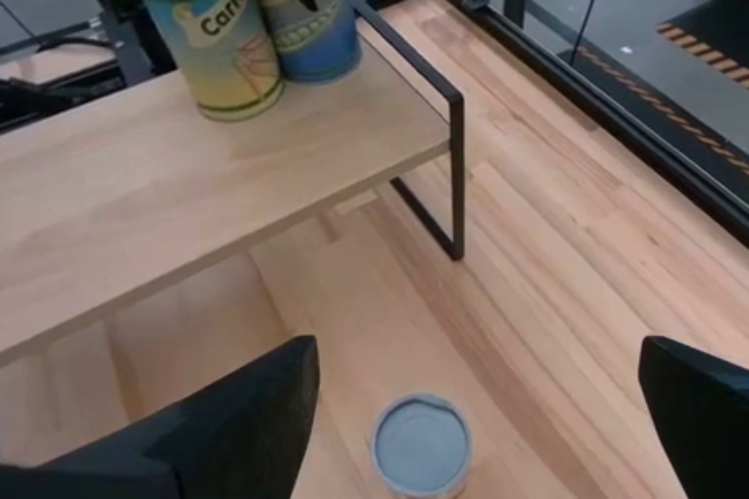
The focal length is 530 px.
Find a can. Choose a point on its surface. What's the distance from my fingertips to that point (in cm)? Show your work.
Where the fingertips would meet: at (488, 354), depth ≈ 10.9 cm
Can: at (204, 8), depth ≈ 31.9 cm
Forward = object depth - fingertip depth = 31.9 - 10.9 = 21.0 cm
Right of the fingertips ≈ -15.3 cm
Down from the fingertips ≈ -17.5 cm
Distance = √(forward² + right² + down²) = √(21.0² + (-15.3)² + (-17.5)²) = 31.3 cm
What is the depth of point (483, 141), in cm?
56.9
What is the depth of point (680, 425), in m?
0.093
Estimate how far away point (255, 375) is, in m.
0.085
